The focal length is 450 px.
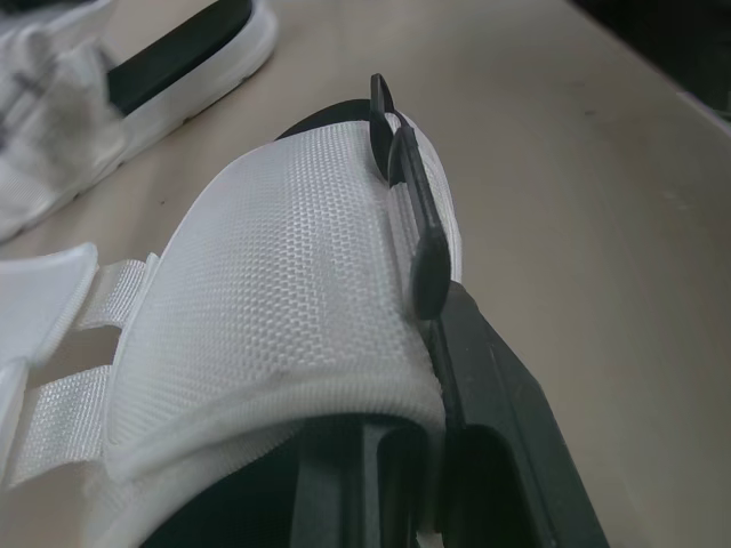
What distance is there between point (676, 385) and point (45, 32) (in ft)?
1.214

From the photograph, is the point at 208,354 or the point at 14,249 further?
the point at 14,249

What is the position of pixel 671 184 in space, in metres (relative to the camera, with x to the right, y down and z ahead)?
(0.089, -0.024, 0.132)

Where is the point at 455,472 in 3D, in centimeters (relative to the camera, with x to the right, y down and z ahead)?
(1.2, 2.8, 6.0)

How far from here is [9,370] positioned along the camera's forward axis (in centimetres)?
11.1

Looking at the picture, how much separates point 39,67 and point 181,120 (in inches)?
2.96

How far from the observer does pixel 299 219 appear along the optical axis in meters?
0.086

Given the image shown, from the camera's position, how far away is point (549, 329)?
0.119m

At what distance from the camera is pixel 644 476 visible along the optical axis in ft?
0.303

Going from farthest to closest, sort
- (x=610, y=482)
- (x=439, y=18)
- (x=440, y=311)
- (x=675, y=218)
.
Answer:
(x=439, y=18) > (x=675, y=218) > (x=610, y=482) > (x=440, y=311)

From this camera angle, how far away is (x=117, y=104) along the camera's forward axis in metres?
0.269

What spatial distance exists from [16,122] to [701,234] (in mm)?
317

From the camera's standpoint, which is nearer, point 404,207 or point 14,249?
point 404,207

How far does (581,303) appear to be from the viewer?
120 millimetres

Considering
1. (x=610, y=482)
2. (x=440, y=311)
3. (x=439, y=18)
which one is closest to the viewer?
(x=440, y=311)

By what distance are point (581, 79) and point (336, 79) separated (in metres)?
0.129

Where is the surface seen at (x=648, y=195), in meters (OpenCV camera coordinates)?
(0.083, -0.021, 0.133)

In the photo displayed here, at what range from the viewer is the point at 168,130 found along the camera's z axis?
0.282 metres

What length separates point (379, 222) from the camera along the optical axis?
0.080m

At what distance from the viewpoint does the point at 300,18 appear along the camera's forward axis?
322 mm

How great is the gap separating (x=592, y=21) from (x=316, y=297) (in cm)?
19.9
